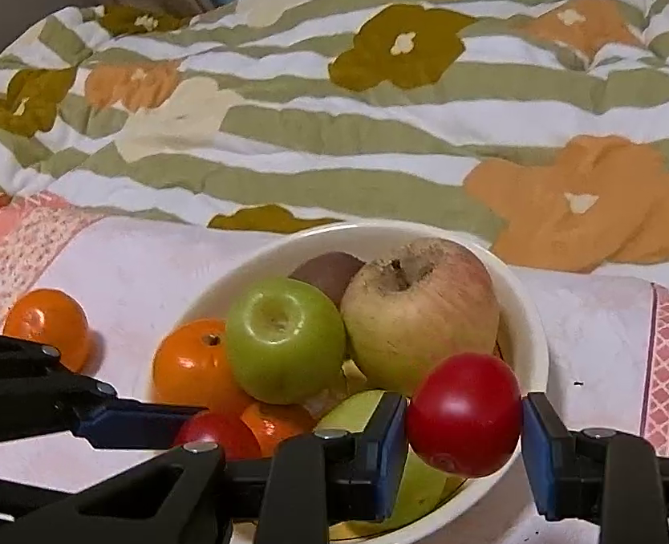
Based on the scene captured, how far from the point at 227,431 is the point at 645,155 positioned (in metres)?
0.63

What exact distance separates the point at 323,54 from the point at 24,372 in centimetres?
96.1

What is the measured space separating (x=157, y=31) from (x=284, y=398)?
154.2 centimetres

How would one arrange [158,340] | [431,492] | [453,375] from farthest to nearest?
[158,340]
[431,492]
[453,375]

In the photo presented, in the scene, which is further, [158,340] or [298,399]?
[158,340]

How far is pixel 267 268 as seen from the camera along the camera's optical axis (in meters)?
0.35

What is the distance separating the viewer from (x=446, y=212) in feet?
2.20

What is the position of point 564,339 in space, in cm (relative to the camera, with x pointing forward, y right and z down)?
(29.5, 11.9, 3.6)

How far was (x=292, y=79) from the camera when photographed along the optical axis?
40.16 inches

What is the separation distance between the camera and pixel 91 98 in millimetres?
1144

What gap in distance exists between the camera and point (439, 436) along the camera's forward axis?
13.0 centimetres

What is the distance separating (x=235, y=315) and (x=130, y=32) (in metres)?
1.46

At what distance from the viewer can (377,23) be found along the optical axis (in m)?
1.04

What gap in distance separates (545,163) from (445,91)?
0.668 feet

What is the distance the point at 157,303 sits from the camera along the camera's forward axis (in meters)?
0.40

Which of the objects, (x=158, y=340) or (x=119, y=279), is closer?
(x=158, y=340)

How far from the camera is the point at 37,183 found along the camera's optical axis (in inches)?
41.70

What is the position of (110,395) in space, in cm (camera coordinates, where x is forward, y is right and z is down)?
(20.2, -8.2, 4.3)

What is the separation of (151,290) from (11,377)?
0.22 metres

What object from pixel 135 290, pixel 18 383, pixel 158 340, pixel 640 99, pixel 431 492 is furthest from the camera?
pixel 640 99

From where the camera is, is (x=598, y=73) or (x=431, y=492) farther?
(x=598, y=73)

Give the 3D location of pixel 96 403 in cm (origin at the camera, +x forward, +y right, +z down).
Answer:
(19.7, -8.6, 4.5)

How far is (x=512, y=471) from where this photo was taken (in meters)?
0.25
